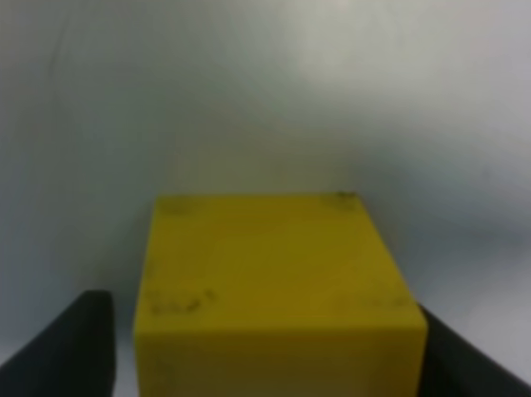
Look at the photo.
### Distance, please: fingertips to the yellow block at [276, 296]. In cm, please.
~4.4cm

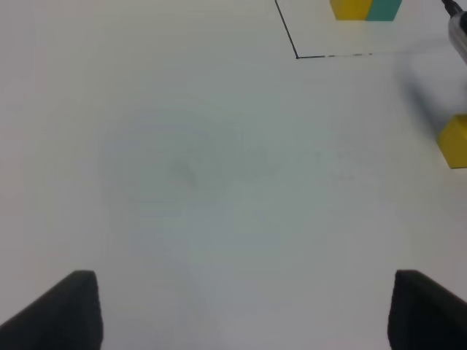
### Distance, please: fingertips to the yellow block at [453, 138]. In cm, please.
~37.8cm

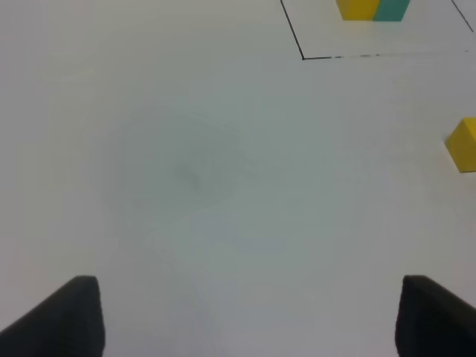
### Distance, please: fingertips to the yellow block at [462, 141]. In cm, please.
~37.8cm

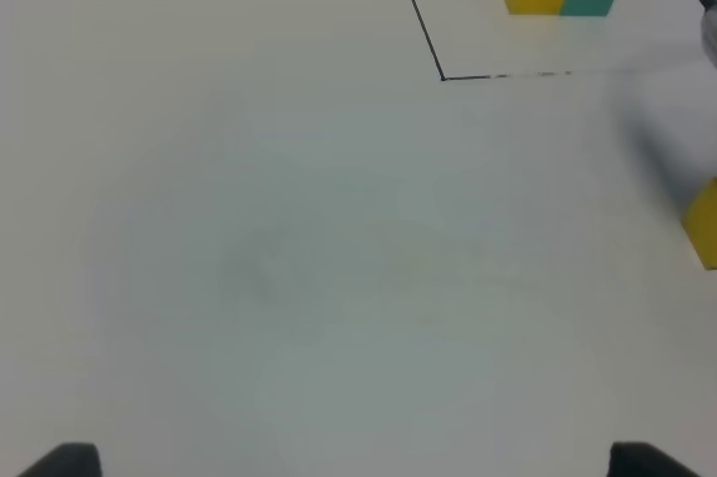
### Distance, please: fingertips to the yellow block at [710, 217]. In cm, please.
~37.8cm

